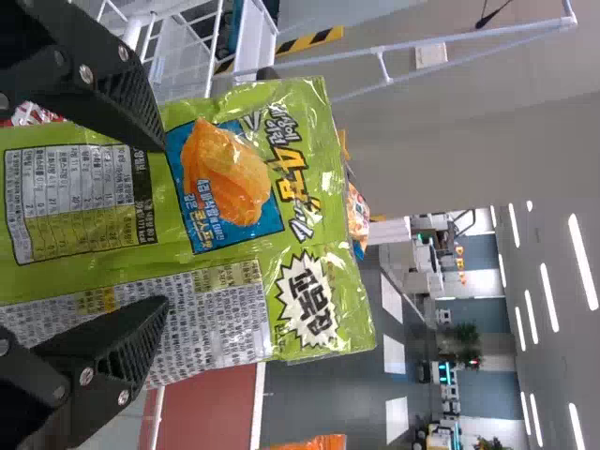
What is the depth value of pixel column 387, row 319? 575.8 centimetres
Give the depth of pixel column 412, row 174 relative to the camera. 166.5 centimetres
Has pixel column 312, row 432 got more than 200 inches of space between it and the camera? no
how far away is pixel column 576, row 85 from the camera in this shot 121.3 centimetres
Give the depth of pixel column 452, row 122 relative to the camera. 135.9 centimetres
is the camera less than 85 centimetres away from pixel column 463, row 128 no
